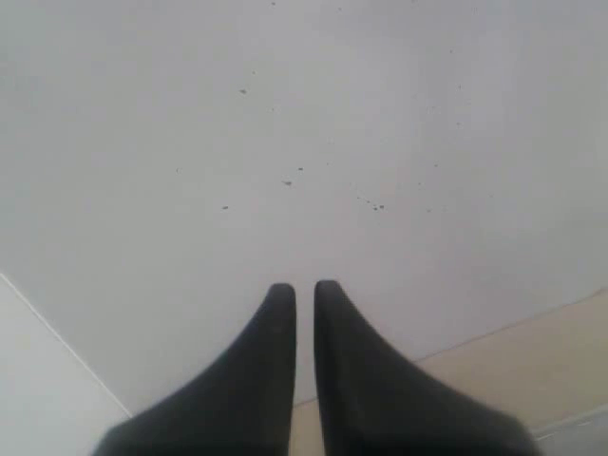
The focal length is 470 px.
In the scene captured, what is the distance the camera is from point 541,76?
608mm

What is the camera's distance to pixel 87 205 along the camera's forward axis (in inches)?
24.91

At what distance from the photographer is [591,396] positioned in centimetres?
65.8

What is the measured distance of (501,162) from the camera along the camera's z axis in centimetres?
65.5

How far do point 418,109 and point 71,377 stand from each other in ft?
2.186

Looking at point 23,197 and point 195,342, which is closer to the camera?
point 23,197

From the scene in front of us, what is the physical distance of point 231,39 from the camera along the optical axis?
21.96 inches

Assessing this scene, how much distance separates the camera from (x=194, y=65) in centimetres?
56.7

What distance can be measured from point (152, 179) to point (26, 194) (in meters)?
0.164

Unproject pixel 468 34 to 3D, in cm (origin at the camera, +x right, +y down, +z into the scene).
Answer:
(20.5, -21.1, 57.9)

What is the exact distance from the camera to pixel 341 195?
657 millimetres

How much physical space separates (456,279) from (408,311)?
9.2 cm

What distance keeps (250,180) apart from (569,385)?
54.6 cm

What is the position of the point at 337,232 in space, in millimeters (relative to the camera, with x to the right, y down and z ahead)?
(53, 37, 682)

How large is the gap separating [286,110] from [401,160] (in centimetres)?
17.2

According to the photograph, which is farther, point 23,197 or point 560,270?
point 560,270

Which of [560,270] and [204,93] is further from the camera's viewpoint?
[560,270]

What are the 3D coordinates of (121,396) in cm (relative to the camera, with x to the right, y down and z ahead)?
(-29.9, 31.4, 78.2)

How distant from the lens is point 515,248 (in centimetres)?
72.0

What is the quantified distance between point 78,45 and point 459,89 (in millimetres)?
467

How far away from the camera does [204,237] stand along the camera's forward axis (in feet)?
2.189
